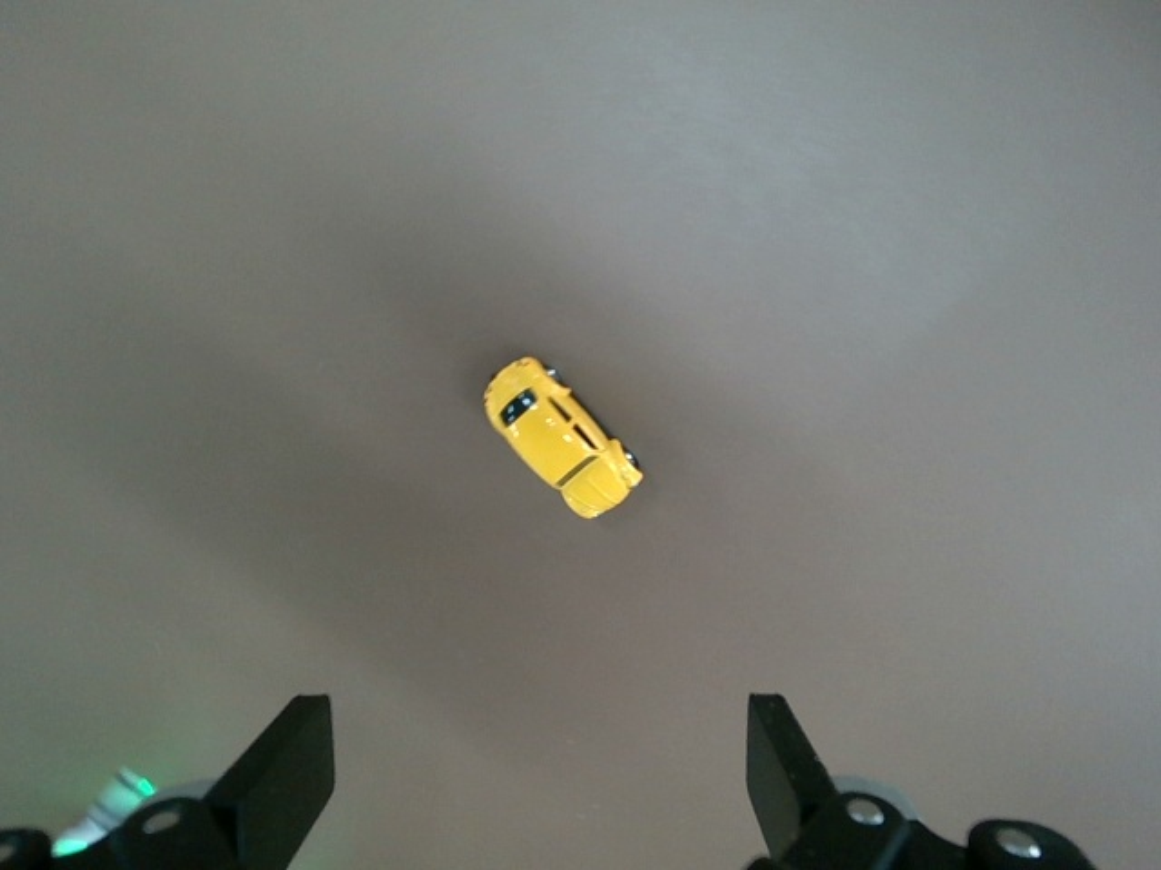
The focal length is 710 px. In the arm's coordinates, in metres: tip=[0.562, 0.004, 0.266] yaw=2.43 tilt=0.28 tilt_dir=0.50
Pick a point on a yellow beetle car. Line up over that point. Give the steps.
Yellow beetle car: pixel (537, 415)
Spot straight below the gripper: (615, 386)
Offset right in the image ≈ -0.042 m
Offset up in the image ≈ -0.008 m
Image right, in the arm's axes = (cos(yaw), sin(yaw)) = (cos(2.43), sin(2.43)) = (-0.757, 0.653)
Image up, in the arm's axes = (-sin(yaw), cos(yaw)) = (-0.653, -0.757)
Move = offset right × image right + offset up × image up = -0.042 × (-0.757, 0.653) + (-0.008) × (-0.653, -0.757) = (0.037, -0.021) m
Goal = tip + move = (0.562, 0.004) + (0.037, -0.021) = (0.599, -0.017) m
Length of the move = √(0.037² + (-0.021)²) = 0.043 m
Lined up to begin with (within 0.02 m)? 0.043 ≥ 0.02, so no
